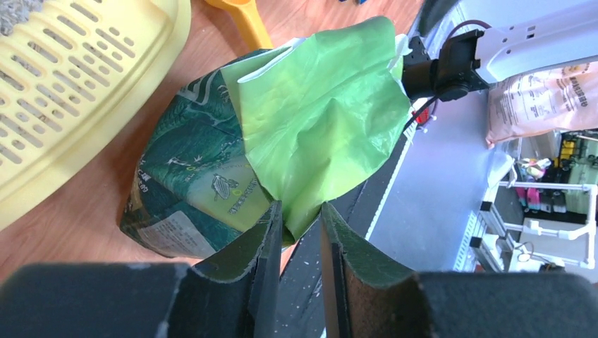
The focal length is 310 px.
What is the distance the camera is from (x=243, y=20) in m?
0.32

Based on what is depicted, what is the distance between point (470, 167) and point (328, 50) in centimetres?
74.0

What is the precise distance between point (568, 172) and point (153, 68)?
4626 mm

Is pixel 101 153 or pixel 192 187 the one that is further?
pixel 101 153

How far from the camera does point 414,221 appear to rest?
0.61 m

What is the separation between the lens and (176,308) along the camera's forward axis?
0.100 feet

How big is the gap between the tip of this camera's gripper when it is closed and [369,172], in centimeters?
4.9

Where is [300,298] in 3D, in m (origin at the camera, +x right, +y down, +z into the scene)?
(-0.005, 0.178, 0.425)

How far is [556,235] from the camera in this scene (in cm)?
144.1

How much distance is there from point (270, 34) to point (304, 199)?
0.31m

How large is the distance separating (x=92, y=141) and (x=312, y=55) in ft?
0.51

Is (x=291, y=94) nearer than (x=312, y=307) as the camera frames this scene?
Yes

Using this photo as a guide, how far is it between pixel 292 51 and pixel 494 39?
0.41m

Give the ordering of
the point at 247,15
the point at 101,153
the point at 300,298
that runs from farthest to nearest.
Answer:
the point at 300,298 > the point at 247,15 > the point at 101,153

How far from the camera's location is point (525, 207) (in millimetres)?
3894

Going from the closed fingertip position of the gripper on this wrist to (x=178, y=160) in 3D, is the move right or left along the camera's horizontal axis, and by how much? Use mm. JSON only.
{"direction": "left", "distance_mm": 86}

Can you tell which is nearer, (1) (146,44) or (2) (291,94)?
(2) (291,94)

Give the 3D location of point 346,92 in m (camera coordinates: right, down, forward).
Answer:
(0.024, -0.046, 0.175)

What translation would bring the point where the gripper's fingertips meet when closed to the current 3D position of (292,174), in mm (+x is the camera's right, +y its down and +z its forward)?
(-5, -16, 4)

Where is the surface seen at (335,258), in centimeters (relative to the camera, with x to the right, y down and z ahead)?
(0.8, 2.3, 8.2)

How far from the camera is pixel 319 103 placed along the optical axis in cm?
16.5

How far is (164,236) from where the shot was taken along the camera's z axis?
241 millimetres

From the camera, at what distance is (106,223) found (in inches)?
10.95

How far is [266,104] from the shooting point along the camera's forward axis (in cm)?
14.3

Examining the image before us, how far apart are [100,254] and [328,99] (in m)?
0.25

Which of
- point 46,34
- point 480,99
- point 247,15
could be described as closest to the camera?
point 46,34

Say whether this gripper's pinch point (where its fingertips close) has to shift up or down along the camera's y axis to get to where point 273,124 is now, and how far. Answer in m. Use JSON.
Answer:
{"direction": "up", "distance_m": 0.040}
